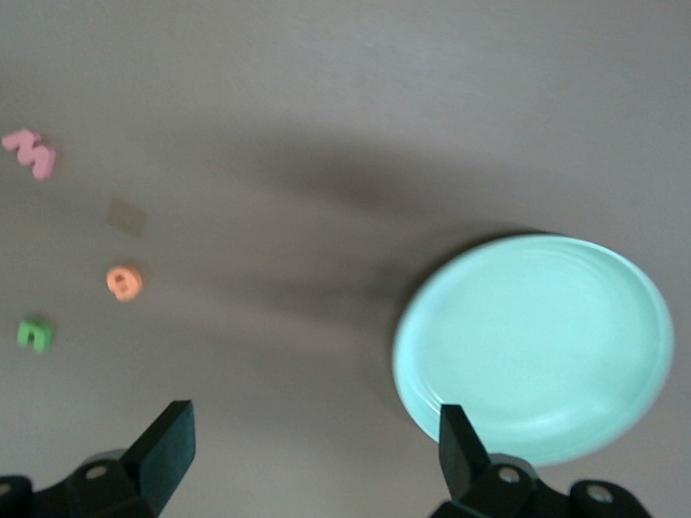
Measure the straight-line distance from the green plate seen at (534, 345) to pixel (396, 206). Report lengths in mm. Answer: 155 millimeters
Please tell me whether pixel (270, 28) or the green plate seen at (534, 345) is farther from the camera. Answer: the green plate seen at (534, 345)
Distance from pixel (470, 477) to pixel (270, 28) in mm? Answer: 275 millimeters
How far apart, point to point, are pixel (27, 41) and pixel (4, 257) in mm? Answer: 169 millimeters
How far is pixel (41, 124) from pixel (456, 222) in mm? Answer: 309 millimeters
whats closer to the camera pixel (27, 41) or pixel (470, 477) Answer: pixel (470, 477)
